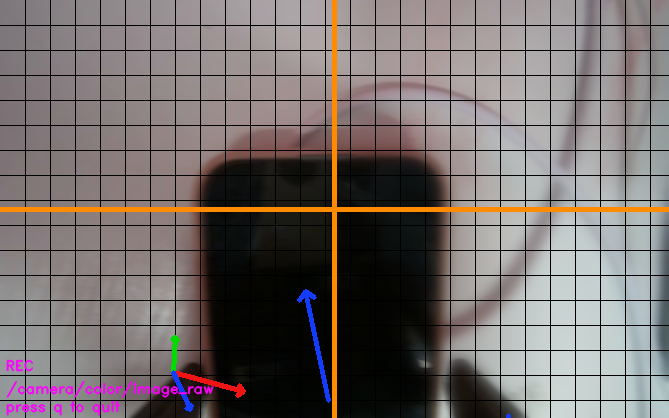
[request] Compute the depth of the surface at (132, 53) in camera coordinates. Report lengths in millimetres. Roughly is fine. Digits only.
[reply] 83
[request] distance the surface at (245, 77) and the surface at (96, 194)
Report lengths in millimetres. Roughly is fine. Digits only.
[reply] 57
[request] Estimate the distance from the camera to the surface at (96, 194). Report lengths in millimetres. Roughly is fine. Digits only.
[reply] 86
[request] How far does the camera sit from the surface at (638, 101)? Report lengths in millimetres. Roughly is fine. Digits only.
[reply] 111
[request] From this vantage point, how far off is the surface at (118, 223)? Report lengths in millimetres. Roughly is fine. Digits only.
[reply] 88
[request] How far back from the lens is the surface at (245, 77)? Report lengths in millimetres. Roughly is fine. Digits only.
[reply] 89
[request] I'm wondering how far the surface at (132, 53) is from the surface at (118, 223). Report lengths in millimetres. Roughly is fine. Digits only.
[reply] 48
